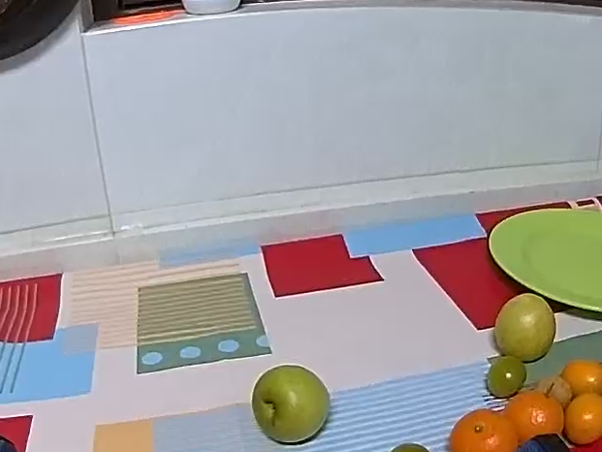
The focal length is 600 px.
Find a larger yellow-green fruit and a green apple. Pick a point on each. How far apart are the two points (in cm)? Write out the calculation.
Larger yellow-green fruit: pixel (523, 329), depth: about 41.1 cm
Green apple: pixel (292, 403), depth: about 35.6 cm
Difference in the image plane: about 17.9 cm
Depth difference = 41.1 - 35.6 = 5.5 cm
Distance = sqrt(difference in the image plane^2 + depth difference^2) = sqrt(17.9^2 + 5.5^2) = 18.7 cm
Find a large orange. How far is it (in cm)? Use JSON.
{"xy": [486, 438], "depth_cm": 31.8}
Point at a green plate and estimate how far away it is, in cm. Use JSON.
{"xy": [588, 259], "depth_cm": 55.1}
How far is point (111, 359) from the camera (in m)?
0.470
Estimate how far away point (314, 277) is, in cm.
56.6
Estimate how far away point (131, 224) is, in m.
0.600
